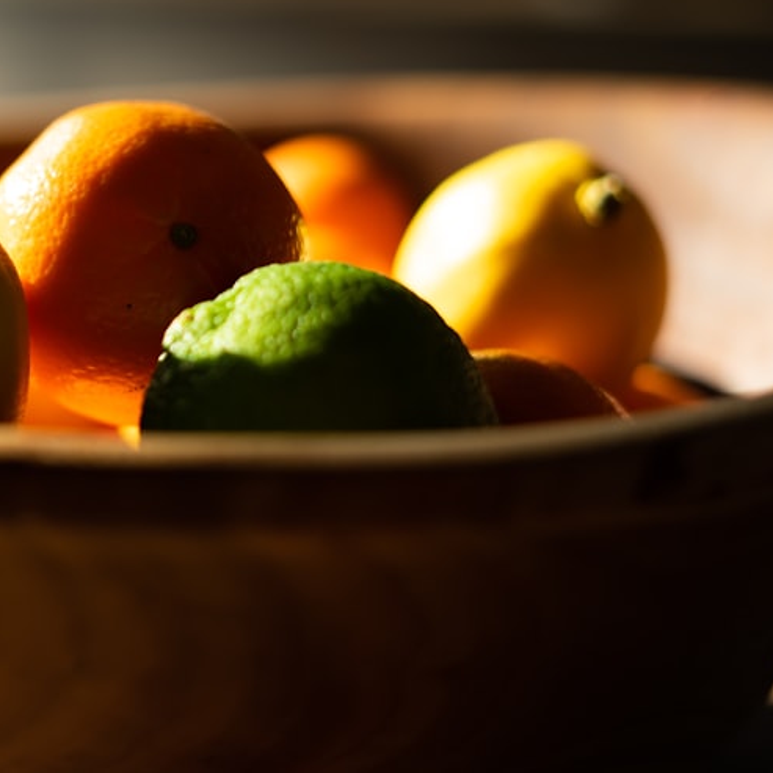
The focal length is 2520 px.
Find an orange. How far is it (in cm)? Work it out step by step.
Pixel: (129, 239)
Endpoints: (32, 386), (214, 119)
Size in the image = √((214 - 32)² + (386 - 119)²) = 323 px
Physical size ≈ 7.0 cm
Distance from the camera = focal length · physical size / size in the image = 2520 · 7.0 / 323 = 54.6 cm
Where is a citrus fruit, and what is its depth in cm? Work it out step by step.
Pixel: (314, 359)
Endpoints: (160, 359), (471, 359)
Size in the image = 471 - 160 = 311 px
Physical size ≈ 5.8 cm
Distance from the camera = focal length · physical size / size in the image = 2520 · 5.8 / 311 = 47.0 cm
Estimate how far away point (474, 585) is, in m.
0.42
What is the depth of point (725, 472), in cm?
41.7
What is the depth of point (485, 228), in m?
0.61
